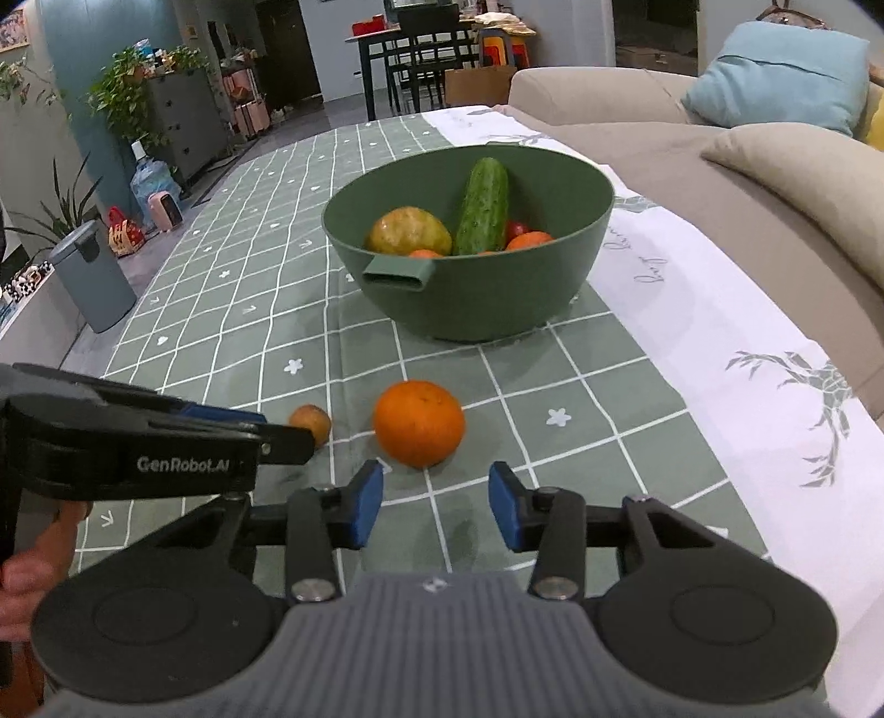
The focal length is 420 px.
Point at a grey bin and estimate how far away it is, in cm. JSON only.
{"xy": [87, 268], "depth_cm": 107.8}
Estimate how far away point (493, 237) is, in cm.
27.6
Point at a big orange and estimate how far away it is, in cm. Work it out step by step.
Pixel: (419, 420)
Opposite edges: (378, 400), (457, 446)
Size in pixels = √((457 - 378)² + (446 - 400)²) = 91 px
Actual size ≈ 4.4 cm
Depth = focal length × actual size / size in pixels = 420 × 4.4 / 91 = 20.3 cm
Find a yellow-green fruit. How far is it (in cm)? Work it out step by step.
Pixel: (406, 230)
Opposite edges: (371, 231), (448, 231)
Size in pixels = 448 - 371 = 77 px
Actual size ≈ 5.4 cm
Depth = focal length × actual size / size in pixels = 420 × 5.4 / 77 = 29.5 cm
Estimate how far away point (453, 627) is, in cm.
4.8
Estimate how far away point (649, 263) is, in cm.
29.9
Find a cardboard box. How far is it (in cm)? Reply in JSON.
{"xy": [474, 85], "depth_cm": 200.0}
